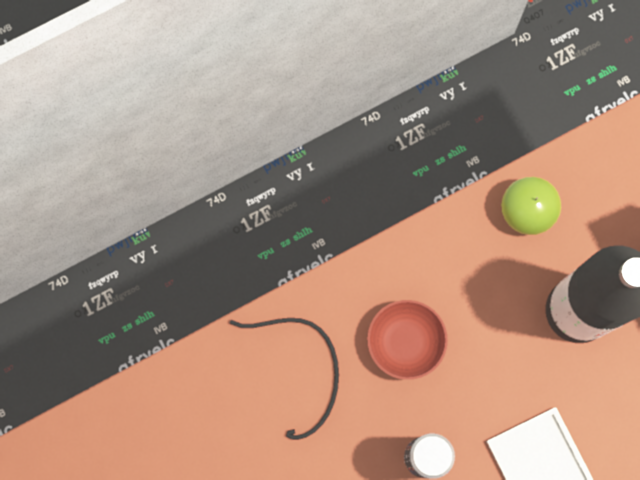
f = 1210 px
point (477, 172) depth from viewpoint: 8.0 ft
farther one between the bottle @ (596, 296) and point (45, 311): Point (45, 311)
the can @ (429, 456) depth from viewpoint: 4.7 ft
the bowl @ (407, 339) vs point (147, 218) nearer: The bowl @ (407, 339)
